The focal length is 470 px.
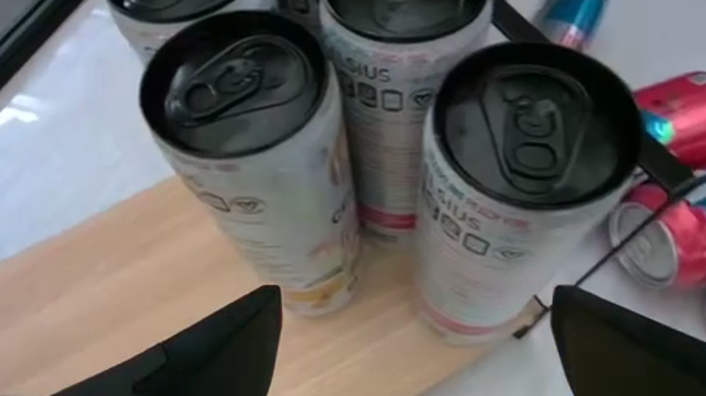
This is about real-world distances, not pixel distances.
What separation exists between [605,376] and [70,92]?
456mm

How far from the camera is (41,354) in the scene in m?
0.254

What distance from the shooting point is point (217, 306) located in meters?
0.262

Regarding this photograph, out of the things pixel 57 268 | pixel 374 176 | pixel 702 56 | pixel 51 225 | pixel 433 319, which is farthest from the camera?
pixel 702 56

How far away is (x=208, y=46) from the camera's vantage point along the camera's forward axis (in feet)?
0.469

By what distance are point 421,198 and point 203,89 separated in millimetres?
72

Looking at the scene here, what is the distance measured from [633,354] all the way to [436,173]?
6.6 cm

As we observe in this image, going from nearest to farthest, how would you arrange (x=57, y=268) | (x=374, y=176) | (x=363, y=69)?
(x=363, y=69) → (x=374, y=176) → (x=57, y=268)

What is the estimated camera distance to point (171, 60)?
0.457 ft

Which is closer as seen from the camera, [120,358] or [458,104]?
[458,104]

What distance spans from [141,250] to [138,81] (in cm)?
19.6

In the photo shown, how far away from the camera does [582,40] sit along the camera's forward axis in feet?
1.149

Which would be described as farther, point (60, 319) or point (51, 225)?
point (51, 225)

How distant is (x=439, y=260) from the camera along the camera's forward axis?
0.163 meters

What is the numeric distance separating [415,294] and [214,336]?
167 mm

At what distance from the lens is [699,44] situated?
39.1cm

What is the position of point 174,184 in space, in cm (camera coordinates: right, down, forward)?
(-11.2, -0.8, 30.3)

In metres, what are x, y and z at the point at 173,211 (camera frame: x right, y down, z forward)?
(-0.110, 0.008, 0.293)

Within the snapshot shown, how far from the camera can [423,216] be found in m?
0.156

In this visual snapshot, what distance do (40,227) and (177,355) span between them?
1.133 feet

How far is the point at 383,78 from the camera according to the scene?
0.488 ft

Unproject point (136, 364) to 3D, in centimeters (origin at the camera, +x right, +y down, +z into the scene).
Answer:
(-3.1, 2.4, 6.7)

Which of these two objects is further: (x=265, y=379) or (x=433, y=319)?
(x=433, y=319)
